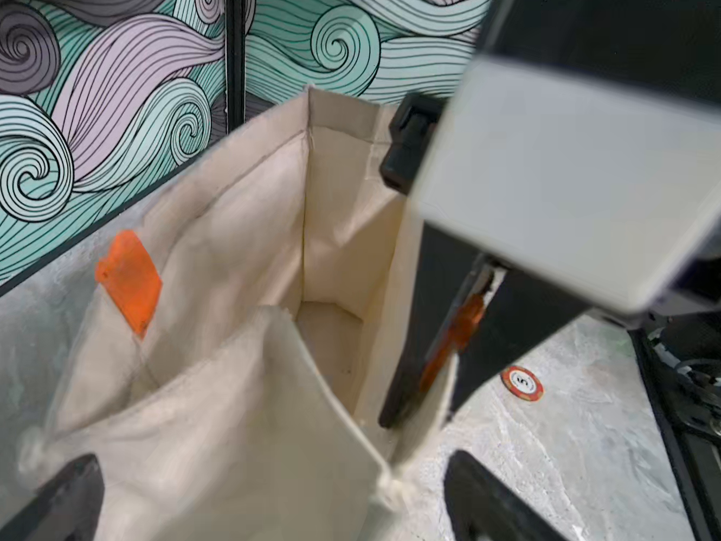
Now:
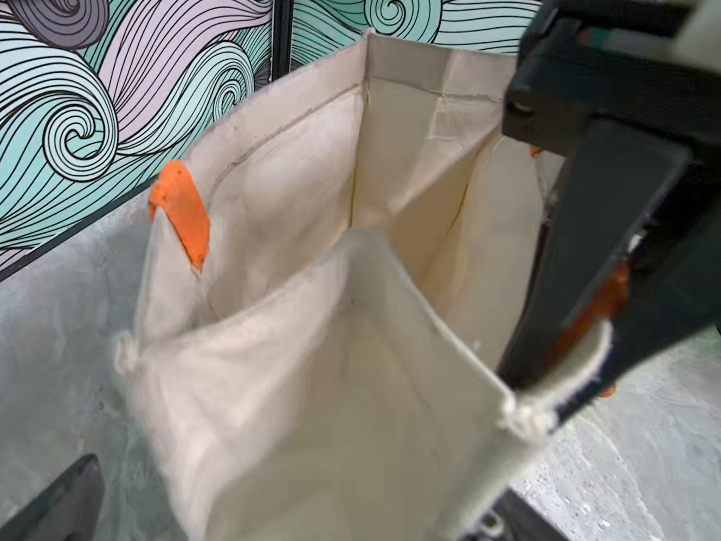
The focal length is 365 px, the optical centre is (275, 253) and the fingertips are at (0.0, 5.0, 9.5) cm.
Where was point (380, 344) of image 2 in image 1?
[298, 399]
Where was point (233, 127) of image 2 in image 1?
[193, 182]
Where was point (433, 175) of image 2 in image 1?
[372, 211]
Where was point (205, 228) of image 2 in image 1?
[152, 291]
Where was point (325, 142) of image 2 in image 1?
[278, 184]
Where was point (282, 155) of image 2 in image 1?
[241, 201]
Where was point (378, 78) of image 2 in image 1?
[319, 126]
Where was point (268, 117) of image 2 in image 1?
[227, 168]
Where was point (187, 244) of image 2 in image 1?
[128, 313]
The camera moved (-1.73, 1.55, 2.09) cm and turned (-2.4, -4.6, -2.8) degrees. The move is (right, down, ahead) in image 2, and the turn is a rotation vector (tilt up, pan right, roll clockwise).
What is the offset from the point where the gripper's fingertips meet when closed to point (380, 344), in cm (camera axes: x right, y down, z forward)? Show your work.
Same point in image 1: (298, 399)
Lens distortion: small
Corrected for the turn = (298, 399) rotated by (2.4, 4.6, 2.8) degrees = (320, 384)
Disparity in x = 320 - 380 = -60 px
Pixels from centre = 320 - 275 = 45 px
Depth = (focal length * move right - pixels from centre * move ahead) / disparity = (365 * (-1.73) - 45 * 2.09) / (-60) = (-631.45 - 94.05) / (-60) = -725.5 / (-60) = 12.1 cm
Right of the camera: about 3.5 cm
Down from the camera: about 2.8 cm
Offset = (right, down, depth) - fingertips = (3.5, 2.8, 12.1) - (0.0, 5.0, 9.5) = (3.5, -2.2, 2.6) cm
Would closing now pinch that exact spot? no
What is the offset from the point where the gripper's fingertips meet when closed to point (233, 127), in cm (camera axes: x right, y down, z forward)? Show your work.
Same point in image 1: (193, 182)
Lens distortion: small
Corrected for the turn = (193, 182) rotated by (2.4, 4.6, 2.8) degrees = (227, 164)
Disparity in y = 164 - 127 = 37 px
Pixels from centre = 164 - 253 = -89 px
Depth = (focal length * move down - pixels from centre * move ahead) / disparity = (365 * 1.55 - (-89) * 2.09) / 37 = (565.75 - (-186.01)) / 37 = 751.76 / 37 = 20.3 cm
Right of the camera: about -2.3 cm
Down from the camera: about -6.6 cm
Offset = (right, down, depth) - fingertips = (-2.3, -6.6, 20.3) - (0.0, 5.0, 9.5) = (-2.3, -11.6, 10.8) cm
Would closing now pinch that exact spot? no
